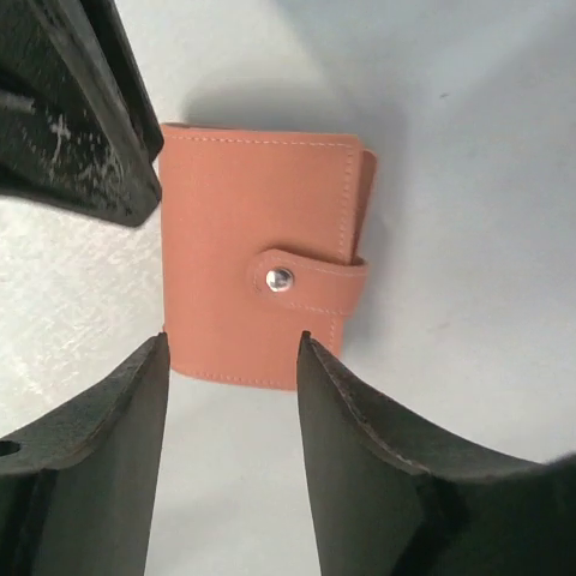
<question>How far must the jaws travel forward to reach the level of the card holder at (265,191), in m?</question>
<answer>0.058 m from the fingertips.</answer>
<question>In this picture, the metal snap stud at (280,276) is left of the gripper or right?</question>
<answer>I'm going with right.</answer>
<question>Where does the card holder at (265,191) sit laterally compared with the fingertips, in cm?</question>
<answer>1.2 cm to the right, roughly.</answer>
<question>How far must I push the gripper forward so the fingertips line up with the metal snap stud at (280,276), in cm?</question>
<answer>4.2 cm from the fingertips.</answer>
